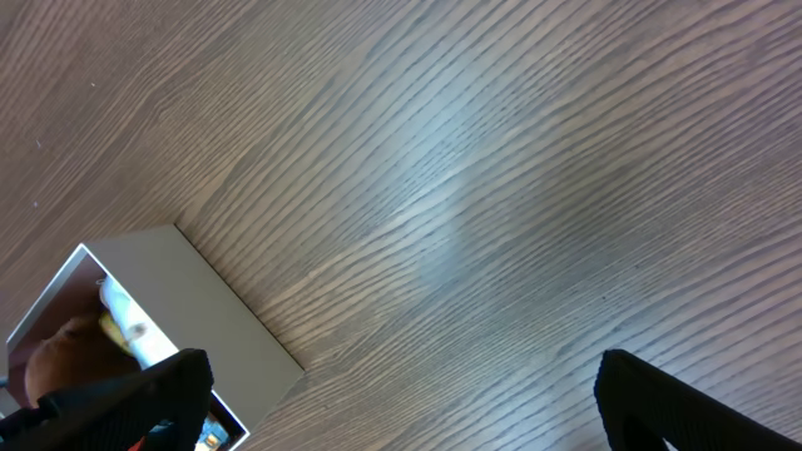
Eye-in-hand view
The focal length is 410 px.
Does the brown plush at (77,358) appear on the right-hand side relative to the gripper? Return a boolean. False
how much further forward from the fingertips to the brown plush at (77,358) 19.9 centimetres.
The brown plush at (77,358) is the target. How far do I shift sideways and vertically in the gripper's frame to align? Left 28.3 centimetres; down 18.4 centimetres.
